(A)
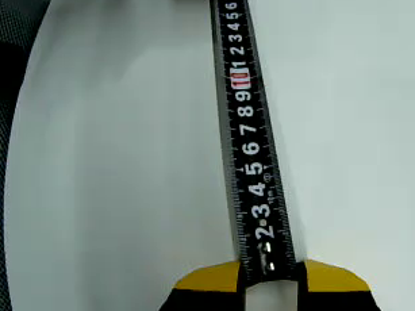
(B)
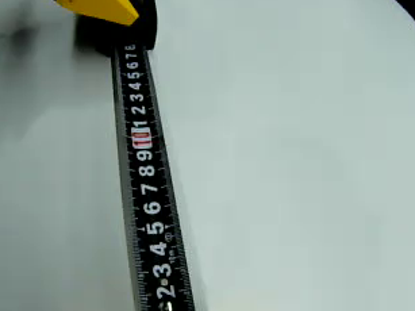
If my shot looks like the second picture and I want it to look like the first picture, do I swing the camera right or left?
left
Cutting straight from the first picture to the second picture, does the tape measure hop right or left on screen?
left
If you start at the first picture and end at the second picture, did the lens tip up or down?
up
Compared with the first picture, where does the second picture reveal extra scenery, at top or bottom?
top
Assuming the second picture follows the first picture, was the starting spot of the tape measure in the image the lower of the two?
no
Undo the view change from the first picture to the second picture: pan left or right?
left
